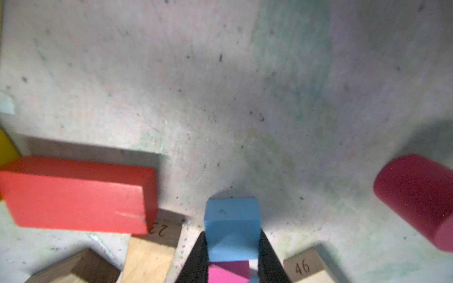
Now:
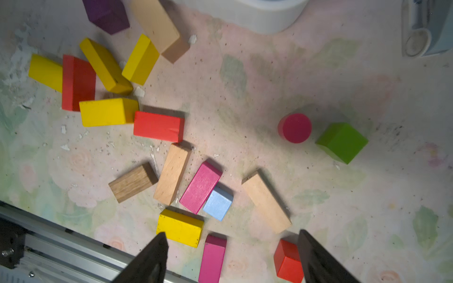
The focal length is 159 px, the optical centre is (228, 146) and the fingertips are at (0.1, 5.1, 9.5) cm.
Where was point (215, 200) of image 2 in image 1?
out of view
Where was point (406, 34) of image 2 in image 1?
out of view
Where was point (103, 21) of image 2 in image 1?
out of view
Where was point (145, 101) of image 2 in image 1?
[26, 127]
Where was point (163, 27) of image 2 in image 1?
out of view
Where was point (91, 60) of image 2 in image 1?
out of view
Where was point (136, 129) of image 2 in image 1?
[18, 215]
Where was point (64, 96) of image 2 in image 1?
out of view
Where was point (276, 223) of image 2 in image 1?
out of view
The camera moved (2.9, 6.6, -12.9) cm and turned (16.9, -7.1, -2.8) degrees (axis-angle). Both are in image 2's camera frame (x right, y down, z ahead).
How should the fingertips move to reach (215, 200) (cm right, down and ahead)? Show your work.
Match in image 1: out of view, so can't triangulate
Depth by eye ≈ 20.2 cm
Right of the camera ≈ -1.6 cm
Down from the camera ≈ 6.4 cm
Offset = (right, down, depth) − fingertips = (-1.6, 6.4, 20.2) − (0.1, 5.1, 9.5) = (-1.7, 1.3, 10.7) cm
Would closing now pinch that exact spot? no
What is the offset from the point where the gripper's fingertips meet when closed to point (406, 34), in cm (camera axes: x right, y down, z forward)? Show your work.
Match in image 1: out of view, so can't triangulate
Depth by eye ≈ 16.8 cm
Right of the camera ≈ 18.8 cm
Down from the camera ≈ -11.1 cm
Offset = (right, down, depth) − fingertips = (18.8, -11.1, 16.8) − (0.1, 5.1, 9.5) = (18.7, -16.2, 7.3) cm
Would closing now pinch that exact spot? no
